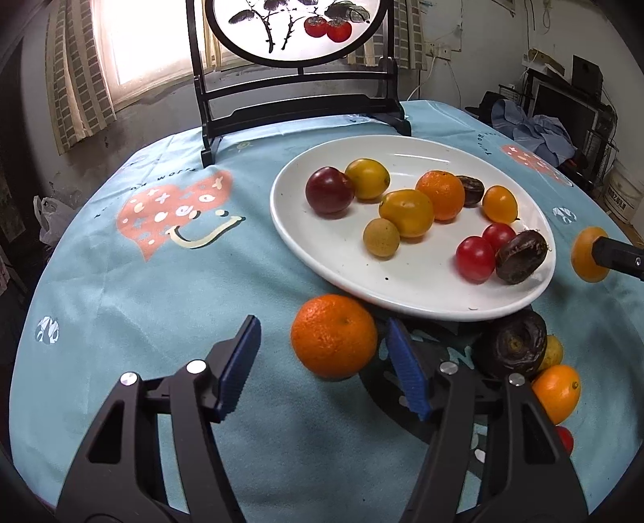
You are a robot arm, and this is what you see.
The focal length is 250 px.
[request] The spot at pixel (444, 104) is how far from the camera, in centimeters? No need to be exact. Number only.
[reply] 56
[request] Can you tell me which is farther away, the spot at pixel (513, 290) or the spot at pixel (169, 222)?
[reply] spot at pixel (169, 222)
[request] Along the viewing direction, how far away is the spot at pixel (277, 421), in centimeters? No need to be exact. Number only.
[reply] 11
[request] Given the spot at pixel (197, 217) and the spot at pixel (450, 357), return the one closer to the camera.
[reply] spot at pixel (450, 357)
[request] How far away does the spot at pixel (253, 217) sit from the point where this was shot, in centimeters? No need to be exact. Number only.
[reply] 22
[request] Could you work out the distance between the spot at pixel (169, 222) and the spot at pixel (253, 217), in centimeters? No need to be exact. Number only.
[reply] 9
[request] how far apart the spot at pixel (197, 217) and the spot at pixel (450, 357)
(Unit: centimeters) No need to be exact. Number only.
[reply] 24
